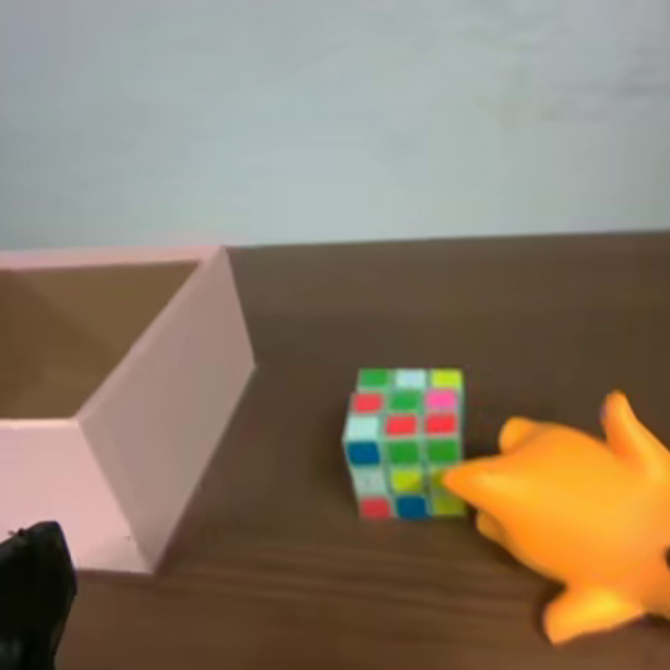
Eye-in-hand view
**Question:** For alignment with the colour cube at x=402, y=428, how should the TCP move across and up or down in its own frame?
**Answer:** 0.018 m to the right, then 0.094 m down

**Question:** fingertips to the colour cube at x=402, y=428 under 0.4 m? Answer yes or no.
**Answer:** yes

